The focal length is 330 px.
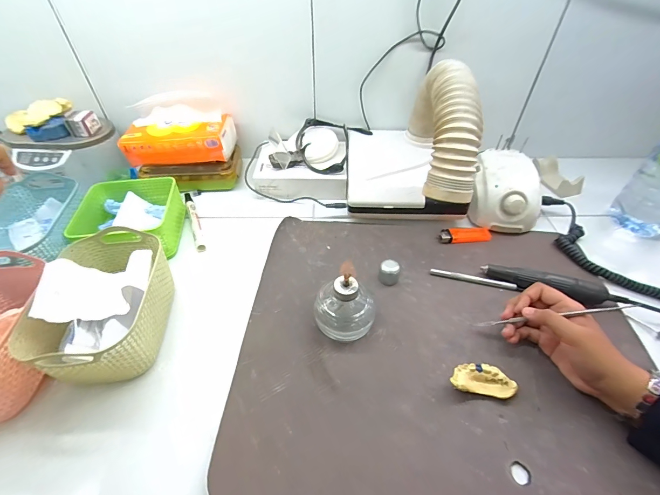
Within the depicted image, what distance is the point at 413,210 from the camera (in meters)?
0.531

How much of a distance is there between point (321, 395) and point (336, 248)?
0.729 ft

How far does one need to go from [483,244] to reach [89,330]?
534mm

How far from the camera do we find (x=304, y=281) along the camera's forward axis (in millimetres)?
473

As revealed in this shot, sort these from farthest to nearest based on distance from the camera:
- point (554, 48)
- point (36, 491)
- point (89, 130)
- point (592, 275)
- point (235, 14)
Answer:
point (554, 48) > point (235, 14) > point (89, 130) > point (592, 275) > point (36, 491)

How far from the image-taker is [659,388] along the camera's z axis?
12.06 inches

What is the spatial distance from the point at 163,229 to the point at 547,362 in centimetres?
52.4

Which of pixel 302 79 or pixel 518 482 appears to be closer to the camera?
pixel 518 482

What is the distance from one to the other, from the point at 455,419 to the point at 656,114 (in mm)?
532

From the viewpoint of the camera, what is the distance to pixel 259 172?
0.583m

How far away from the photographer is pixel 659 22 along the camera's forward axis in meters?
0.508

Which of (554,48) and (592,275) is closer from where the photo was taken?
(592,275)

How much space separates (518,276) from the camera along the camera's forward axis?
1.483 feet

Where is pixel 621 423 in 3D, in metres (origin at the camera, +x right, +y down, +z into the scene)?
(0.295, 0.178, 0.334)

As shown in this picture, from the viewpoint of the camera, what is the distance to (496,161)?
0.541 metres

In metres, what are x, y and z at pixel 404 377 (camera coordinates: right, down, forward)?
(0.085, 0.147, 0.376)

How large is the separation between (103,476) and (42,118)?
0.562m

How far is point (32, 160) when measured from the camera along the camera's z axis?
540 mm

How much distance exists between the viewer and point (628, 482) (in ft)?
1.003

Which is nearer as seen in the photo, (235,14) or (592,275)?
(592,275)

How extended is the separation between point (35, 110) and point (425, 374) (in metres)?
0.730

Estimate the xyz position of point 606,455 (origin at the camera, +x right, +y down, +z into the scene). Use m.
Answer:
(0.267, 0.202, 0.320)

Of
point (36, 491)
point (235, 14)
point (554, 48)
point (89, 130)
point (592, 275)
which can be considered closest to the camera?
point (36, 491)
